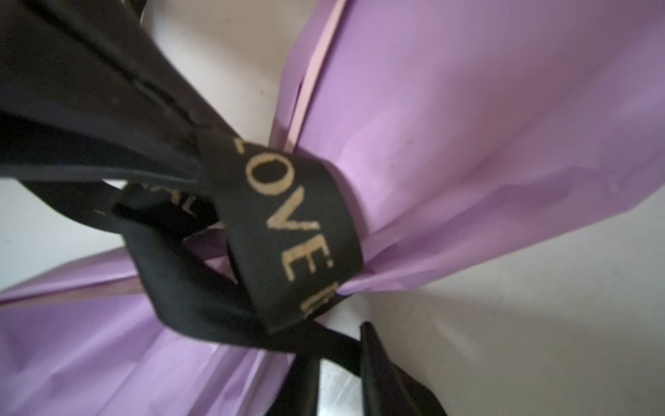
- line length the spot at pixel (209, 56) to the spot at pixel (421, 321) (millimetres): 229
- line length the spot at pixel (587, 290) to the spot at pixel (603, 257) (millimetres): 17
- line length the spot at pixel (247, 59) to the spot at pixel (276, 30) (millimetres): 31
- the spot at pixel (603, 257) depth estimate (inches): 4.4
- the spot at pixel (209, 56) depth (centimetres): 18.4
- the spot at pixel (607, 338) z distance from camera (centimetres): 10.4
